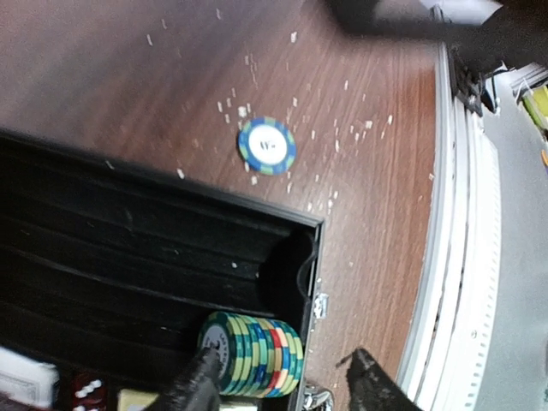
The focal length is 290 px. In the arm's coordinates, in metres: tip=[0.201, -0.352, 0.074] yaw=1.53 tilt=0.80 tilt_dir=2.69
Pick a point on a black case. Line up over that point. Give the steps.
Black case: at (122, 253)
Where the gripper would land: (264, 352)
Error right in the picture ≈ -0.066 m
Error up in the picture ≈ 0.042 m
Picture right, in the arm's axes = (cos(yaw), sin(yaw)) = (cos(1.53), sin(1.53)) = (0.041, 0.999)
Picture up, in the arm's axes = (-sin(yaw), cos(yaw)) = (-0.999, 0.041)
Move = error right × picture right + error up × picture up = -0.066 × (0.041, 0.999) + 0.042 × (-0.999, 0.041) = (-0.045, -0.064) m
Target = tip + move = (0.201, -0.352) + (-0.045, -0.064) = (0.156, -0.416) m
Length of the move = √((-0.045)² + (-0.064)²) = 0.078 m
Lined up before moving (within 0.02 m)? 0.078 ≥ 0.02, so no
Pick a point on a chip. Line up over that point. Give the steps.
Chip: at (267, 145)
Where the gripper would land: (264, 352)
Error right in the picture ≈ 0.012 m
Error up in the picture ≈ 0.121 m
Picture right, in the arm's axes = (cos(yaw), sin(yaw)) = (cos(1.53), sin(1.53)) = (0.041, 0.999)
Picture up, in the arm's axes = (-sin(yaw), cos(yaw)) = (-0.999, 0.041)
Move = error right × picture right + error up × picture up = 0.012 × (0.041, 0.999) + 0.121 × (-0.999, 0.041) = (-0.120, 0.017) m
Target = tip + move = (0.201, -0.352) + (-0.120, 0.017) = (0.081, -0.335) m
Length of the move = √((-0.120)² + 0.017²) = 0.121 m
Lined up before moving (within 0.02 m)? 0.121 ≥ 0.02, so no
